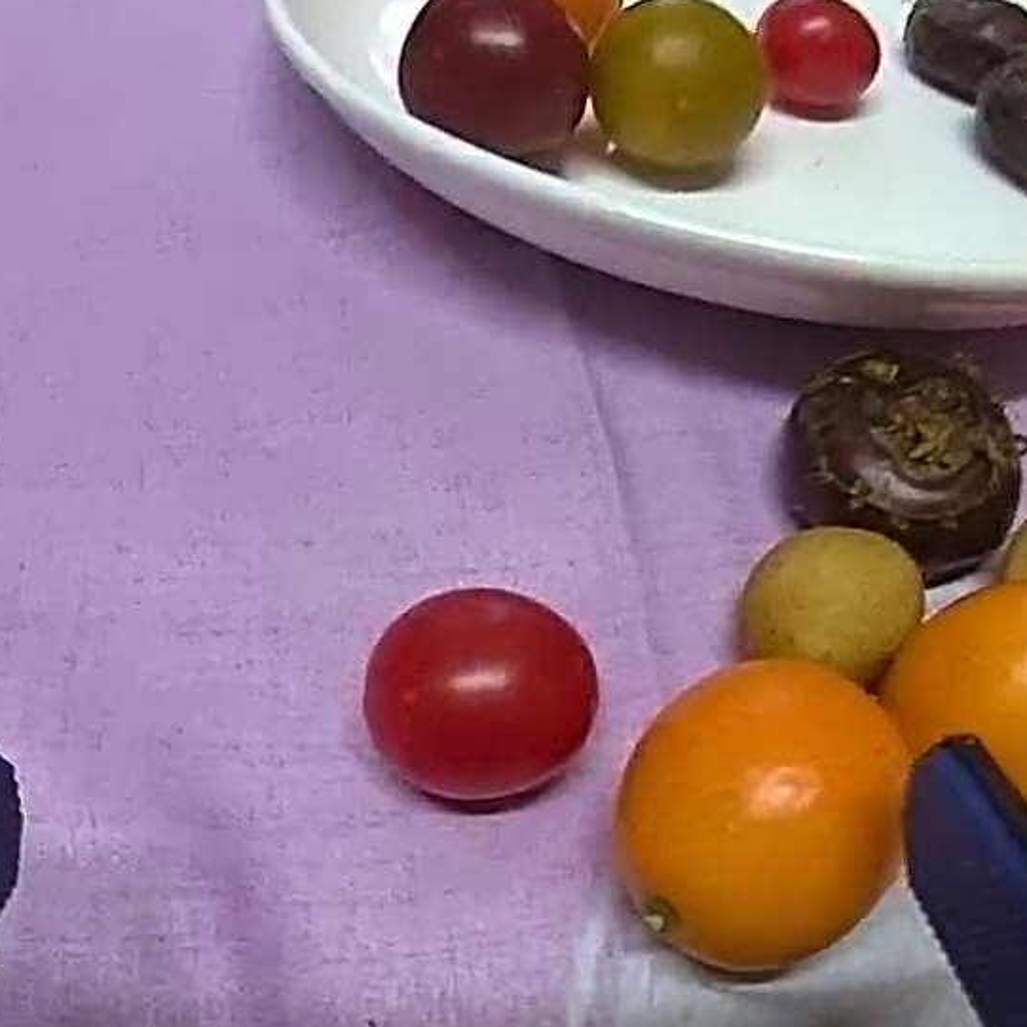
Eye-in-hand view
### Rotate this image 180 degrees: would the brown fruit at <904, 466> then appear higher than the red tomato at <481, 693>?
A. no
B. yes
A

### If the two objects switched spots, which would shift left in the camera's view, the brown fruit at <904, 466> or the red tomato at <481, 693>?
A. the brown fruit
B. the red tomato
A

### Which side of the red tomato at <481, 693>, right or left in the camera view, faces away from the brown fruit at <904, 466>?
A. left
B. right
A

